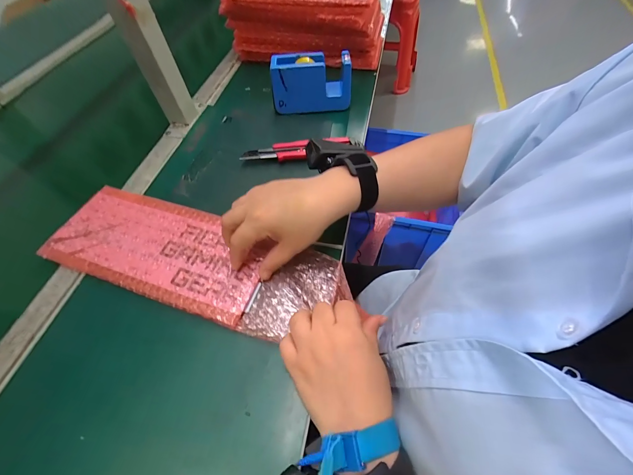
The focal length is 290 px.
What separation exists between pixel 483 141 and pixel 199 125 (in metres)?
0.44

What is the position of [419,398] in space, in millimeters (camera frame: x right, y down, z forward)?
(71, 111, 201)

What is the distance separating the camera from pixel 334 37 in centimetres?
53.3

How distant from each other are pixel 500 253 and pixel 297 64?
0.40 m

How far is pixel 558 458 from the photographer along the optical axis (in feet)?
0.42

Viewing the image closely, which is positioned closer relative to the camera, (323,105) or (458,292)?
(458,292)

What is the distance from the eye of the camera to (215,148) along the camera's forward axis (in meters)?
0.46

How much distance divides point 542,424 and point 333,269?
0.22 metres

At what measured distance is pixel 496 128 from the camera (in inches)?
12.11

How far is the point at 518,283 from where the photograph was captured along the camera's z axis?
0.596 ft

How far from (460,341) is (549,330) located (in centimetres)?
4.7

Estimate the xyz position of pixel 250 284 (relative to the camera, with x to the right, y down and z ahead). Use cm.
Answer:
(-7.3, 5.2, 32.4)

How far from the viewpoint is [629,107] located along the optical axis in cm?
17.3

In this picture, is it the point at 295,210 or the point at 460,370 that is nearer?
the point at 460,370

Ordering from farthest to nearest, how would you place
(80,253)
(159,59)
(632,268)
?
(159,59), (80,253), (632,268)

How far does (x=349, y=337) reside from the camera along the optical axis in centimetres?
24.8

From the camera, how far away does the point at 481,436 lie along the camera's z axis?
0.15 meters

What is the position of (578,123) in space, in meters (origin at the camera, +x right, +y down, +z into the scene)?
(0.181, -0.079, 0.201)

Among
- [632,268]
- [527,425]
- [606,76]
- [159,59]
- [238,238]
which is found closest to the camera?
[632,268]

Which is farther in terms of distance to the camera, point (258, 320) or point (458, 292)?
point (258, 320)

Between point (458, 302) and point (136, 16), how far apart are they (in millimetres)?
495

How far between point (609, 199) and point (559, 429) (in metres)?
0.12

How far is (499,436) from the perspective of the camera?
0.491 feet
